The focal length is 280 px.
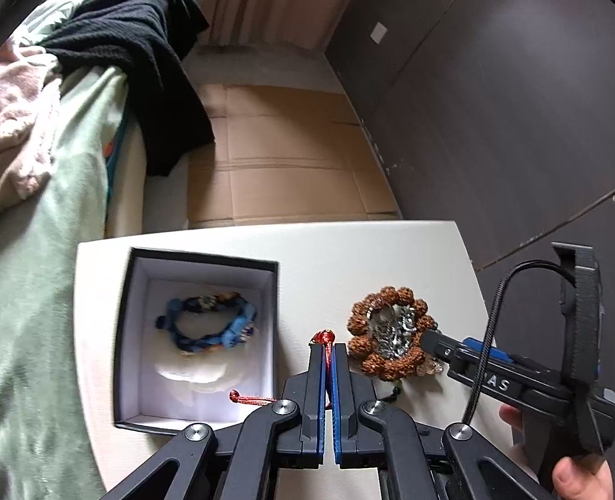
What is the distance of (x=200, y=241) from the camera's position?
9.32 inches

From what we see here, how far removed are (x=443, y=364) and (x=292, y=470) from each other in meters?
0.185

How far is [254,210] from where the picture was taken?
787mm

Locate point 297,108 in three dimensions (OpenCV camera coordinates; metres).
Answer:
(-0.049, -0.583, 1.046)

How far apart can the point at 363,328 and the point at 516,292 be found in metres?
0.568

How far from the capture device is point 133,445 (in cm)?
14.5

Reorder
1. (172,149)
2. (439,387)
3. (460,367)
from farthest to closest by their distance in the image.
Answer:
1. (172,149)
2. (439,387)
3. (460,367)

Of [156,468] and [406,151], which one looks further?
[406,151]

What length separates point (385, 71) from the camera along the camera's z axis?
3.006 ft

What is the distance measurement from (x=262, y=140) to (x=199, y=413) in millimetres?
901

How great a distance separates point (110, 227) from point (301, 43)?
4.492 ft

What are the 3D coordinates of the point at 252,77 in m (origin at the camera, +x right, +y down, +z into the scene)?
(-0.257, -0.777, 1.070)

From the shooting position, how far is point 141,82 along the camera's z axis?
1.298ft

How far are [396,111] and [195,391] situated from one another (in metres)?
1.033

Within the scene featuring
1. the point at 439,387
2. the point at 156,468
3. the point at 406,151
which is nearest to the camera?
the point at 156,468

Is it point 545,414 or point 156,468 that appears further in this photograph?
point 545,414

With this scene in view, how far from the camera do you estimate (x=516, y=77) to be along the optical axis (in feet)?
1.475

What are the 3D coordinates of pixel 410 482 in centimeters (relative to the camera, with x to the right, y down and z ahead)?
(2.2, 5.1, 4.3)

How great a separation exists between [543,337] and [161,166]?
3.602 feet

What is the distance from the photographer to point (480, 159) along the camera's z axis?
0.614 m

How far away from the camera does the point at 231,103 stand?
3.153ft

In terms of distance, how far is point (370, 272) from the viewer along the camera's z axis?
273 mm
